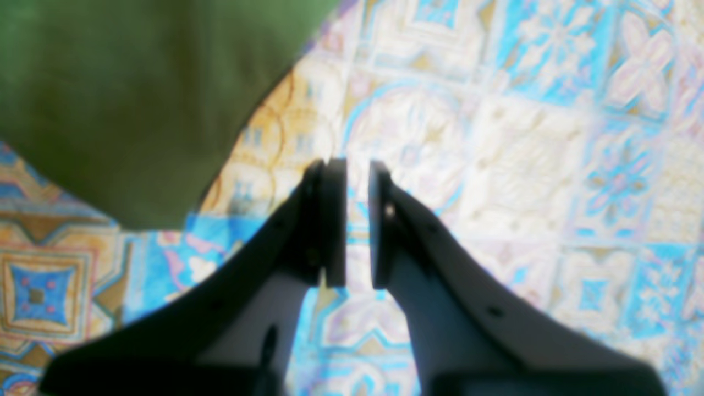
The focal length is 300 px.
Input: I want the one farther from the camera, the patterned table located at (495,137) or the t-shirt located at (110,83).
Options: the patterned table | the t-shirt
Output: the patterned table
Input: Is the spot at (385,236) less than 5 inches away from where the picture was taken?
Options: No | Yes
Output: Yes
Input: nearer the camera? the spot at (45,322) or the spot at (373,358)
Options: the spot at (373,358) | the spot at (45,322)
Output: the spot at (45,322)
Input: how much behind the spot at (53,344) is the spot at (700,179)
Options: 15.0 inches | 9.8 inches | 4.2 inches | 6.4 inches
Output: 4.2 inches
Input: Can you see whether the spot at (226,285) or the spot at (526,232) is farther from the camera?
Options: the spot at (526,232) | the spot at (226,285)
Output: the spot at (526,232)
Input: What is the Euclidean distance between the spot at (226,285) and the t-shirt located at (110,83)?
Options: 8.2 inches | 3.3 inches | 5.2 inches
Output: 5.2 inches
